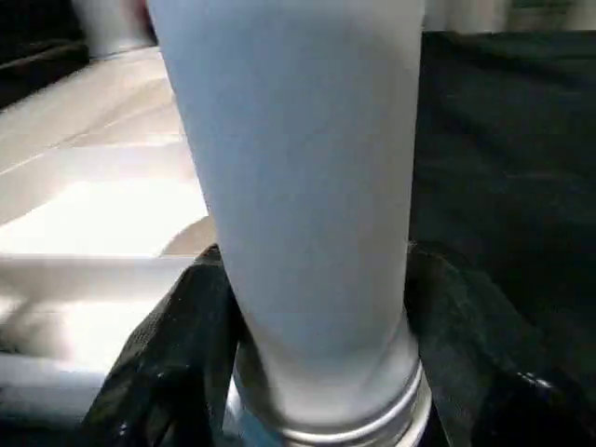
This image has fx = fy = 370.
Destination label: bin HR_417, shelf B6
Prompt: Tell me the distance from the viewpoint to pixel (355, 153).
Response: About 62 mm

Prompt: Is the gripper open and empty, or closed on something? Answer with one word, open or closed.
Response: Closed

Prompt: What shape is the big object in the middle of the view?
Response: It is a rounded column that gets narrower toward the bottom.

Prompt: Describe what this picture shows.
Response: A pale grey, smooth tapered cylinder sits between dark gripper fingers, with blurry white surfaces on the left and a dark area on the right.

Prompt: What's the range from the camera to pixel (261, 176)?
Response: About 64 mm

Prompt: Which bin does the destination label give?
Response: Bin HR_417

